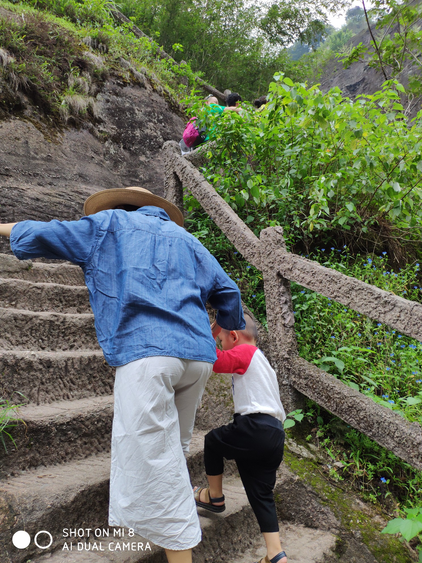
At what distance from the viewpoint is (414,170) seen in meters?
3.08

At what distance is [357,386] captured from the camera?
2282mm

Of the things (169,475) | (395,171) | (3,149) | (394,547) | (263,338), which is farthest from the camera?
(3,149)

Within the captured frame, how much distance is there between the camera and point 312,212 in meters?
2.91

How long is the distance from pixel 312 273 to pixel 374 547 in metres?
1.42

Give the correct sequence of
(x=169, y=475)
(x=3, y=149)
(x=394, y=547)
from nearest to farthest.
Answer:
(x=169, y=475)
(x=394, y=547)
(x=3, y=149)

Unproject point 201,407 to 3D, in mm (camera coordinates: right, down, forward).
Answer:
(-56, 786, 2349)

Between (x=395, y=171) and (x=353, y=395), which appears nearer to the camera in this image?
(x=353, y=395)

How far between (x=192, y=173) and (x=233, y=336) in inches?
73.1

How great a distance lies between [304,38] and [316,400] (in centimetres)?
1526

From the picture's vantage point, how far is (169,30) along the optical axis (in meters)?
11.5

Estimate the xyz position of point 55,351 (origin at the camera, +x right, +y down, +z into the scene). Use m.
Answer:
(-0.92, 0.41, 2.24)

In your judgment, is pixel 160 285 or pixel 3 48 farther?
pixel 3 48

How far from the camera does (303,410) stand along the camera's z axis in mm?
2442

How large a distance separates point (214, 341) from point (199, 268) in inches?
12.9

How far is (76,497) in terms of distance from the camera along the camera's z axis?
5.01 feet

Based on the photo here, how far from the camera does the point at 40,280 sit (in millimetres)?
2832

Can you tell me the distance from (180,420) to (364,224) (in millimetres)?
2709

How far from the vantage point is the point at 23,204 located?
3.93 m

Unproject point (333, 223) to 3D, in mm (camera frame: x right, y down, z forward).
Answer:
(1071, -506, 3296)

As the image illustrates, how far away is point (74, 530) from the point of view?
59.6 inches

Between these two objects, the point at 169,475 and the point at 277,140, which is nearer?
the point at 169,475

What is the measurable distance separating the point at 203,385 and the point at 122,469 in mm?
426
